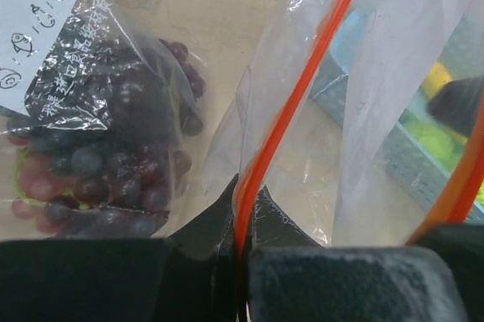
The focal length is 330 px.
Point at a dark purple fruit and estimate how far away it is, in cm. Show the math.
Position in the image: (59, 209)
Edges: (48, 220), (71, 197)
Size in the image = sqrt((71 - 48)^2 + (220 - 197)^2) = 33 px
Physical size: about 2.0 cm
Depth = focal length * physical size / size in the image = 330 * 2.0 / 33 = 20.0 cm
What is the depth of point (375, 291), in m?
0.032
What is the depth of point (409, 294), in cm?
3.2
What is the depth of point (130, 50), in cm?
18.7
